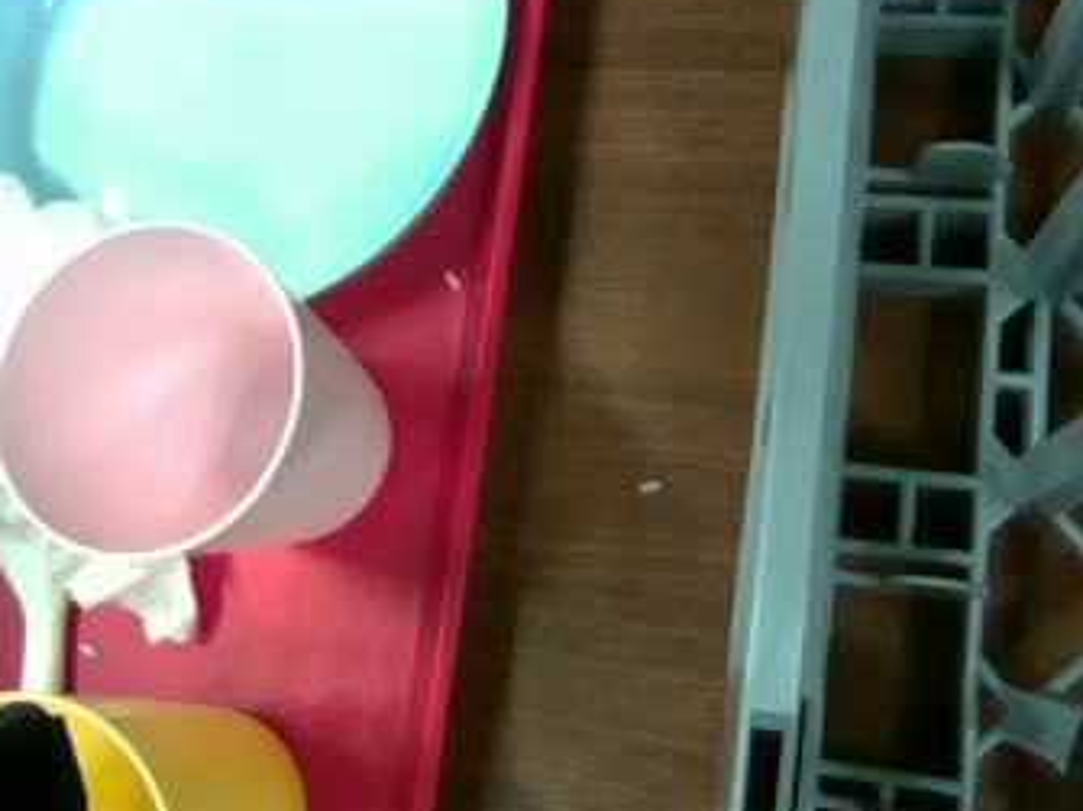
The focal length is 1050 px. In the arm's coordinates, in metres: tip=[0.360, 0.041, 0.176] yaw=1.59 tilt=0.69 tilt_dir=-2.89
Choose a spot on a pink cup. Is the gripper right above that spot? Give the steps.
Pink cup: at (192, 415)
Where the gripper would land: (690, 679)
Offset right in the picture ≈ -0.137 m
Offset up in the picture ≈ 0.070 m
Picture right, in the arm's axes = (cos(yaw), sin(yaw)) = (cos(1.59), sin(1.59)) = (-0.019, 1.000)
Picture up, in the arm's axes = (-sin(yaw), cos(yaw)) = (-1.000, -0.019)
Move = offset right × picture right + offset up × picture up = -0.137 × (-0.019, 1.000) + 0.070 × (-1.000, -0.019) = (-0.067, -0.138) m
Target = tip + move = (0.360, 0.041) + (-0.067, -0.138) = (0.293, -0.097) m
Length of the move = √((-0.067)² + (-0.138)²) = 0.153 m
Lined up (within 0.02 m)? 0.153 ≥ 0.02, so no
